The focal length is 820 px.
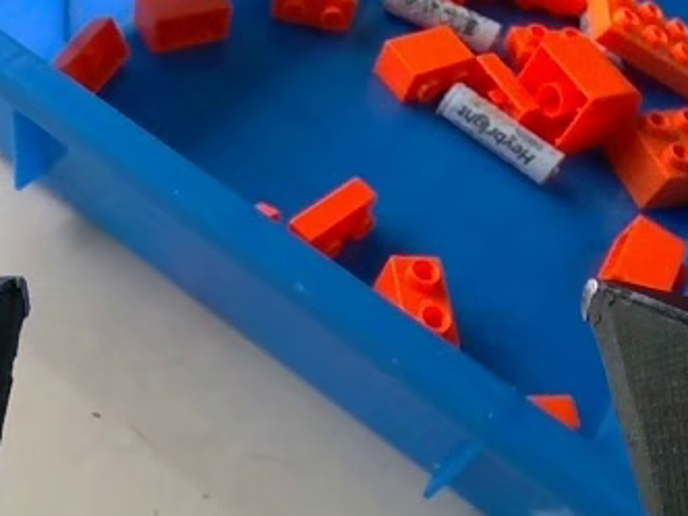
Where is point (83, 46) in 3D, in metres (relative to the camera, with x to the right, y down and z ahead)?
(-0.081, -0.066, 0.247)

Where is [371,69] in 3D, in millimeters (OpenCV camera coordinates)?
(10, -69, 302)

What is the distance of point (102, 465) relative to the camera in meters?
0.195

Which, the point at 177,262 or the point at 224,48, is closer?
the point at 177,262

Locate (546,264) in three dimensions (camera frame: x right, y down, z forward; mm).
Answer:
(64, 2, 273)

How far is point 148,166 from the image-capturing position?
0.180m

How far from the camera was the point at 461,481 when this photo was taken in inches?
8.39

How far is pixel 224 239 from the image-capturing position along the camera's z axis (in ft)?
0.583

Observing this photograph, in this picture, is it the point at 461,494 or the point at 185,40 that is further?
the point at 185,40

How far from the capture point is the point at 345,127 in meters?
0.282

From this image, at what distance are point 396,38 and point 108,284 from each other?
13.9 cm

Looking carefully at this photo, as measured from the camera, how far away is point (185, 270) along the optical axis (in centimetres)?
21.9

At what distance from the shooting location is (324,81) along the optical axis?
0.291 meters

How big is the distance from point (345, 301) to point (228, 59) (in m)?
0.140

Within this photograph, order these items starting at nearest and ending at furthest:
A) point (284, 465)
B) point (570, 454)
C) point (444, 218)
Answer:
point (570, 454), point (284, 465), point (444, 218)

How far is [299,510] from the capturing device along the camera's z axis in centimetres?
20.4

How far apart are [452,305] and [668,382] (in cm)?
16.3

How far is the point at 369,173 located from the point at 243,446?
0.105m

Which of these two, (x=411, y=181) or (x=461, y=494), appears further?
(x=411, y=181)

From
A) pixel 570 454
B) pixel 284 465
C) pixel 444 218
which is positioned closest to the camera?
pixel 570 454

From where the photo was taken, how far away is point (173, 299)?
22.8 centimetres

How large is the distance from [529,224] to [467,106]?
0.046 metres

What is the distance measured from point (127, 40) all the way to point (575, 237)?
16.5 centimetres
